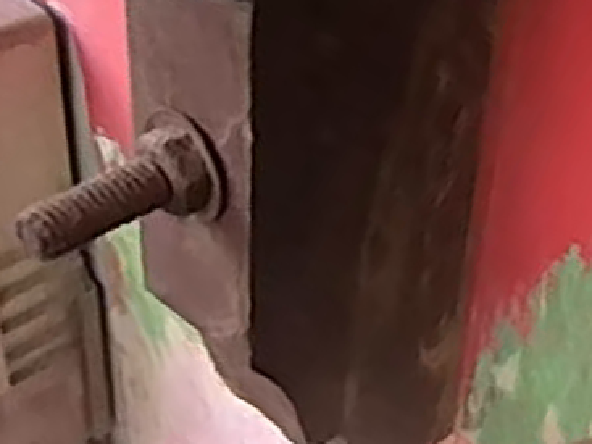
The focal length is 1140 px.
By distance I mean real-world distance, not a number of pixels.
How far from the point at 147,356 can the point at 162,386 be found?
0.059ft

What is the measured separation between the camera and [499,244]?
0.354 meters

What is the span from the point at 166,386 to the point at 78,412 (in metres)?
0.087

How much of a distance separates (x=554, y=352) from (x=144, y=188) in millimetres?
153

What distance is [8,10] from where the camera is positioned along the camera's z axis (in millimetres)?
520

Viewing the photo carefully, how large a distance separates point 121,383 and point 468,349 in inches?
11.98

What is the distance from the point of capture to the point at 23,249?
57.0 cm

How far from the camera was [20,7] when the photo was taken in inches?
20.74

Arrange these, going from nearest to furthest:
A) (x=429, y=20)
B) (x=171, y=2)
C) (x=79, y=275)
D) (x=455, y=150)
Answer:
1. (x=171, y=2)
2. (x=429, y=20)
3. (x=455, y=150)
4. (x=79, y=275)

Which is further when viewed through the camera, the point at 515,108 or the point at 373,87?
the point at 515,108

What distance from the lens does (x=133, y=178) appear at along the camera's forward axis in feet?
0.872

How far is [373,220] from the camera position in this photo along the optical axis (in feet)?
1.006

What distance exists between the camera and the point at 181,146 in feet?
0.881

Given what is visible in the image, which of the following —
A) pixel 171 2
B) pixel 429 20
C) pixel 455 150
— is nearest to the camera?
pixel 171 2

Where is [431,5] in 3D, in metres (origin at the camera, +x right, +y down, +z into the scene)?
(0.034, -0.054, 0.279)

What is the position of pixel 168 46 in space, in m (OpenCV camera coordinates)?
(-0.029, -0.040, 0.264)

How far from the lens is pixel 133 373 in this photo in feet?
2.065

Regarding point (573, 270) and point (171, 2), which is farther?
point (573, 270)

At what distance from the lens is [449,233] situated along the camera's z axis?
340mm

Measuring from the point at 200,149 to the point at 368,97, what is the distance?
0.044 metres

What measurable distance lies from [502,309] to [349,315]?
6.7cm

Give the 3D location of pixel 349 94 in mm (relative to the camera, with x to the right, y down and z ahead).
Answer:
(13, -31, 273)

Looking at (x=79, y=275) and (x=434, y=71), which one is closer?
(x=434, y=71)
